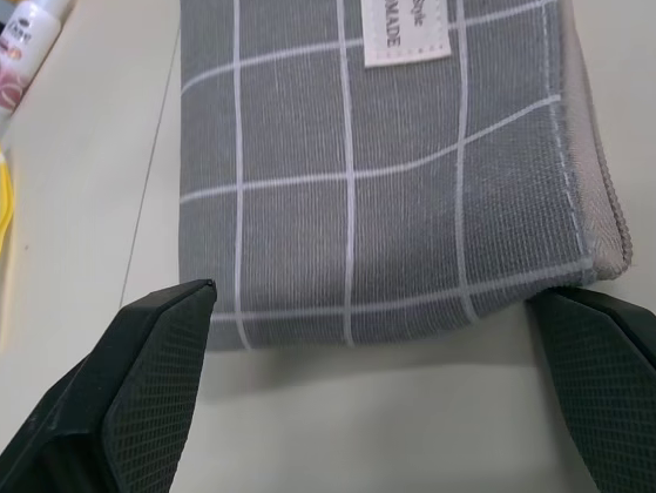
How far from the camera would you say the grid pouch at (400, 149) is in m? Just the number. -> 0.112
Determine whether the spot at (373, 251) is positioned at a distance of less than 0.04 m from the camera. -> No.
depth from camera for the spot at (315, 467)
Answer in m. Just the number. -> 0.110
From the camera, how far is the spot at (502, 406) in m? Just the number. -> 0.095
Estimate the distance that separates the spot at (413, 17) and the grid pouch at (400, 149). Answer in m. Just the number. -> 0.034
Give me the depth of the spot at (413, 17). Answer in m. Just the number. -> 0.116
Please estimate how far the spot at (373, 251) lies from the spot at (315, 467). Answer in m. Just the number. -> 0.054
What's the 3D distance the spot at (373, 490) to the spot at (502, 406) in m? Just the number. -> 0.034
